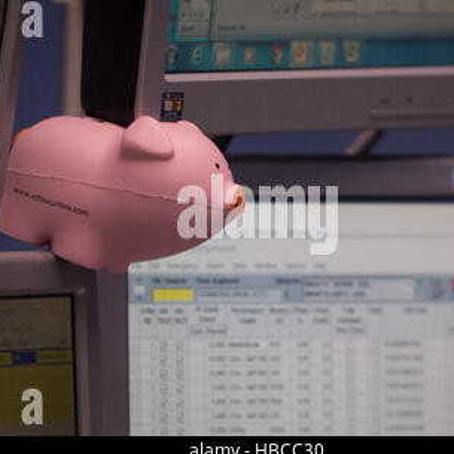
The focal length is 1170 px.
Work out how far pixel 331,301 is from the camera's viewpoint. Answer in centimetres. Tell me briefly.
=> From the lens, pixel 331,301 is about 58.7 centimetres away.
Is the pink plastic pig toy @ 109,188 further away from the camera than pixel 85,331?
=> nope
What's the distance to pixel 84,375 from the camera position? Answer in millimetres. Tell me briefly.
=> In camera coordinates, pixel 84,375 has a depth of 582 millimetres.
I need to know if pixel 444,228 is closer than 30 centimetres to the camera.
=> nope
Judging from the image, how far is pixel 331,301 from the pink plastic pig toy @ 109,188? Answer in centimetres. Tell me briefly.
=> Between pixel 331,301 and the pink plastic pig toy @ 109,188, the distance is 15.0 centimetres.
